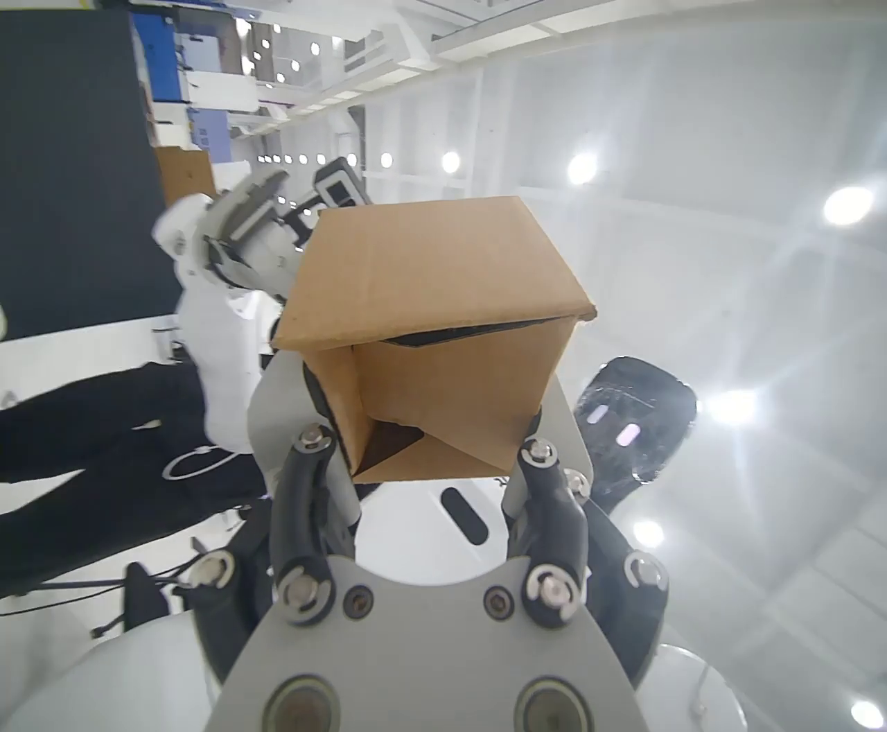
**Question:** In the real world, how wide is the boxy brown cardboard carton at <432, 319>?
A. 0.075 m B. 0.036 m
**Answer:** A.

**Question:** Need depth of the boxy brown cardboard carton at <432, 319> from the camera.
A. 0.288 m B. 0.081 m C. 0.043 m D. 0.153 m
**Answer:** B.

